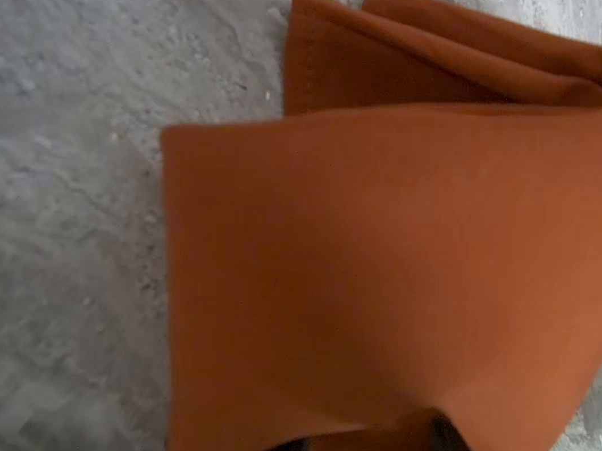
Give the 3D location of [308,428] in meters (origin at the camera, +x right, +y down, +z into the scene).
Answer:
(0.002, 0.042, 0.086)

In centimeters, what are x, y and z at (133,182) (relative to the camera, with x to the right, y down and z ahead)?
(-3.7, -0.9, 9.6)

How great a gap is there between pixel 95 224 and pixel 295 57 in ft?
0.208

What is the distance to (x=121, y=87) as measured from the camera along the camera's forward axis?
0.305ft

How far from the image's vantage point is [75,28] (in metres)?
0.089

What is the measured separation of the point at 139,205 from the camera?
9.7cm

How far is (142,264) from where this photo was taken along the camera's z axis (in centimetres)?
9.8

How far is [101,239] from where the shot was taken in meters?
0.094

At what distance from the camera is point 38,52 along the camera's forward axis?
0.283 feet

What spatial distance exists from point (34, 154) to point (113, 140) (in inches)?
0.55

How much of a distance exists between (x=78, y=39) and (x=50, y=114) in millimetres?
16

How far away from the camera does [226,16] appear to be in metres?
0.102

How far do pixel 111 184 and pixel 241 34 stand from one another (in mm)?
47

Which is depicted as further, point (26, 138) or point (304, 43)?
point (304, 43)

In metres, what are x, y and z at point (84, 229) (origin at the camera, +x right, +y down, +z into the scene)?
(-0.045, 0.001, 0.092)

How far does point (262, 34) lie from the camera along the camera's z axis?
106mm

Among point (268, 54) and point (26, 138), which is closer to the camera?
point (26, 138)

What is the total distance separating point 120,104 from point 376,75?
2.63 inches

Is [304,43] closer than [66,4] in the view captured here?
No

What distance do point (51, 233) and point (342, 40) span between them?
0.276 ft

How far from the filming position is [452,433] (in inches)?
3.24
